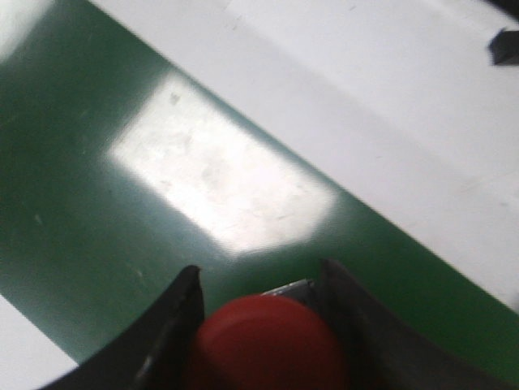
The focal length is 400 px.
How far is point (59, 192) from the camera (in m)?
0.212
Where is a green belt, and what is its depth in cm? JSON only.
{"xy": [98, 244], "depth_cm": 20.5}
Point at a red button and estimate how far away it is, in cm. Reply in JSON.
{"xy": [272, 342], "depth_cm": 8.7}
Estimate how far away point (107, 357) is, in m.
0.071
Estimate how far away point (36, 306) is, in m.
0.202
